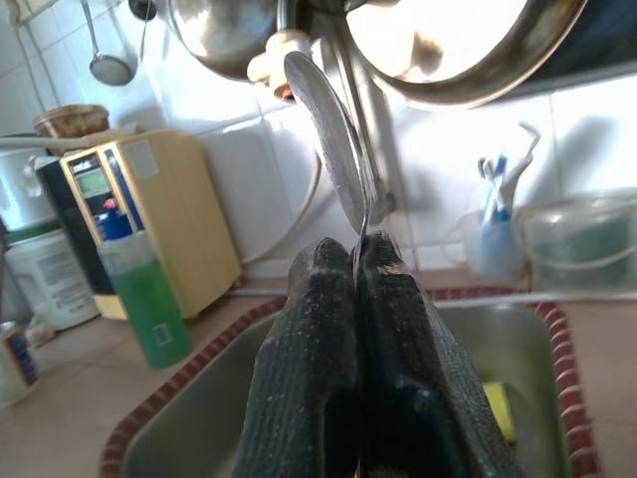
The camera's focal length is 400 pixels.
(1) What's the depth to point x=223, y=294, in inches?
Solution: Close to 24.8 inches.
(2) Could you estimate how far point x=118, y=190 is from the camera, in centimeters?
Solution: Close to 54.1 centimeters.
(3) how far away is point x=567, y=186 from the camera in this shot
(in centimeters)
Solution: I'd estimate 46.5 centimeters.
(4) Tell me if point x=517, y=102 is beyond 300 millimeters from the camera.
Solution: Yes.
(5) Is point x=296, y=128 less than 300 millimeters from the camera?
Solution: No.
